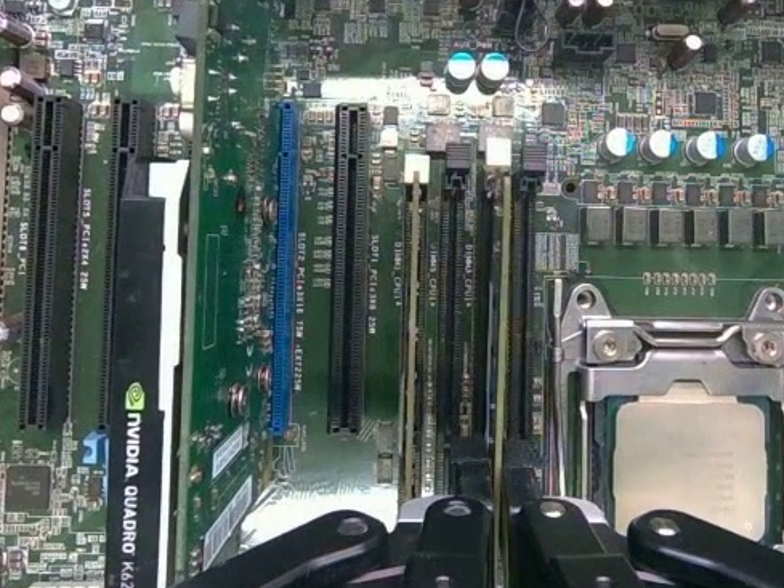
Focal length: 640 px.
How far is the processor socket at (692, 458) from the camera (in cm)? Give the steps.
Actual span ≈ 4.3 cm
Edge pixels: (614, 454), (766, 463)
Apparent span = √((766 - 614)² + (463 - 454)²) = 152 px
Distance from the camera = focal length × actual span / apparent span = 640 × 4.3 / 152 = 18.1 cm
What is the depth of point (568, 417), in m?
0.179
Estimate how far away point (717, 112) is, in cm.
18.9
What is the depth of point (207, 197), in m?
0.114
